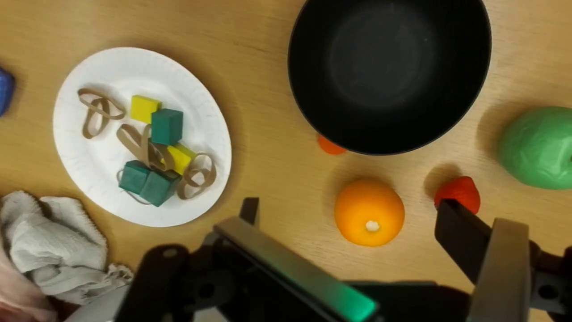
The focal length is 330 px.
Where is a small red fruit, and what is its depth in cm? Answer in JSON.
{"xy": [462, 190], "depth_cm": 35.4}
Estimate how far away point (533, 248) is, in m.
0.114
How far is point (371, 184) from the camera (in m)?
0.363
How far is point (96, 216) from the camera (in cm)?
48.9
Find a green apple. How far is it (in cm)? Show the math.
Pixel: (538, 147)
Edges: (534, 109), (534, 187)
Size in pixels = 187 - 109 = 78 px
True size ≈ 7.5 cm
Distance = focal length × true size / size in pixels = 330 × 7.5 / 78 = 31.7 cm
